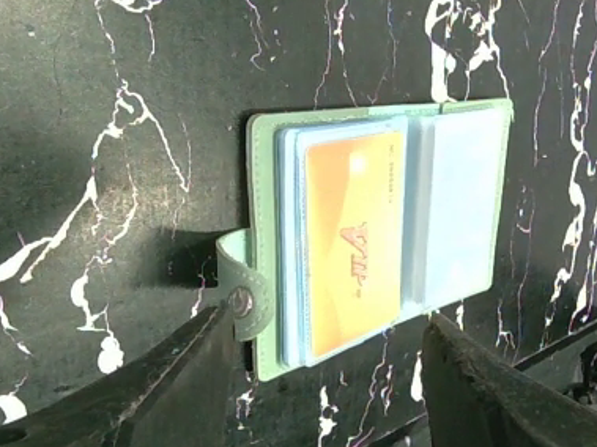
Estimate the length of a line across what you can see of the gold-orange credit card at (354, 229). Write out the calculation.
Physical span ~ 8.5 cm
Opposite edges: (354, 139), (354, 340)
Apparent span = 340 - 139 = 201 px
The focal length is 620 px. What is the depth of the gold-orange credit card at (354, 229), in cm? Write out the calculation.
Distance from the camera = focal length * physical span / apparent span = 620 * 8.5 / 201 = 26.2 cm
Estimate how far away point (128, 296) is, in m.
0.20
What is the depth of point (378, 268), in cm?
26.6
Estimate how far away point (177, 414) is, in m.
0.10
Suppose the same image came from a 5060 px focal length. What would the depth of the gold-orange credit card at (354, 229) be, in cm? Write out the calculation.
Distance from the camera = focal length * physical span / apparent span = 5060 * 8.5 / 201 = 214.0 cm
